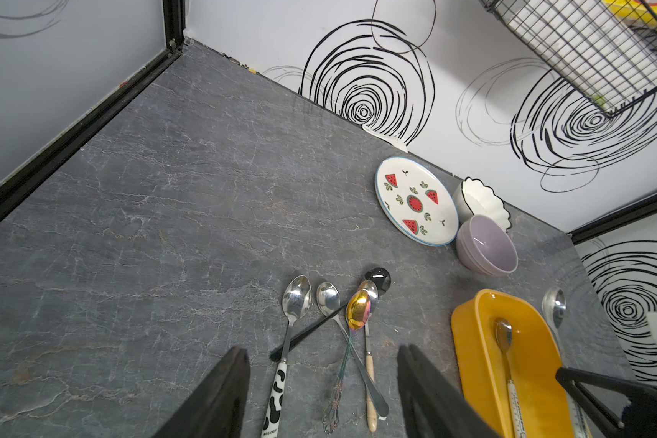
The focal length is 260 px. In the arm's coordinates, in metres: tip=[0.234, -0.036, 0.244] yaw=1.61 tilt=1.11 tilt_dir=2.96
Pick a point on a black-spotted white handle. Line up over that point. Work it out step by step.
Black-spotted white handle: at (275, 403)
Spot straight below the gripper: (234, 383)
Gap right in the image: about 0.043 m
Gap up in the image: about -0.017 m
Image right, in the arm's axes = (cos(yaw), sin(yaw)) = (cos(1.61), sin(1.61)) = (-0.039, 0.999)
Image up, in the arm's axes = (-sin(yaw), cos(yaw)) = (-0.999, -0.039)
Move = gap right * image right + gap up * image up = 0.043 * (-0.039, 0.999) + (-0.017) * (-0.999, -0.039) = (0.015, 0.044) m
New position = tip + move = (0.234, -0.036) + (0.015, 0.044) = (0.249, 0.008) m
Length of the move = sqrt(0.015^2 + 0.044^2) = 0.046 m
Lined up before the move (within 0.02 m)? 0.046 >= 0.02, so no
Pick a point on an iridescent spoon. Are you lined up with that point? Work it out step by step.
Iridescent spoon: at (359, 306)
Spot straight below the gripper: (234, 383)
Gap right in the image: about 0.154 m
Gap up in the image: about 0.088 m
Image right, in the arm's axes = (cos(yaw), sin(yaw)) = (cos(1.61), sin(1.61)) = (-0.039, 0.999)
Image up, in the arm's axes = (-sin(yaw), cos(yaw)) = (-0.999, -0.039)
Move = gap right * image right + gap up * image up = 0.154 * (-0.039, 0.999) + 0.088 * (-0.999, -0.039) = (-0.094, 0.150) m
New position = tip + move = (0.234, -0.036) + (-0.094, 0.150) = (0.140, 0.114) m
Length of the move = sqrt((-0.094)^2 + 0.150^2) = 0.177 m
Lined up (within 0.02 m)? 0.177 >= 0.02, so no
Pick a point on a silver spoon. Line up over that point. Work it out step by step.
Silver spoon: at (295, 301)
Spot straight below the gripper: (234, 383)
Gap right in the image: about 0.060 m
Gap up in the image: about 0.087 m
Image right, in the arm's axes = (cos(yaw), sin(yaw)) = (cos(1.61), sin(1.61)) = (-0.039, 0.999)
Image up, in the arm's axes = (-sin(yaw), cos(yaw)) = (-0.999, -0.039)
Move = gap right * image right + gap up * image up = 0.060 * (-0.039, 0.999) + 0.087 * (-0.999, -0.039) = (-0.089, 0.057) m
New position = tip + move = (0.234, -0.036) + (-0.089, 0.057) = (0.145, 0.021) m
Length of the move = sqrt((-0.089)^2 + 0.057^2) = 0.106 m
Lined up before the move (within 0.02 m)? 0.106 >= 0.02, so no
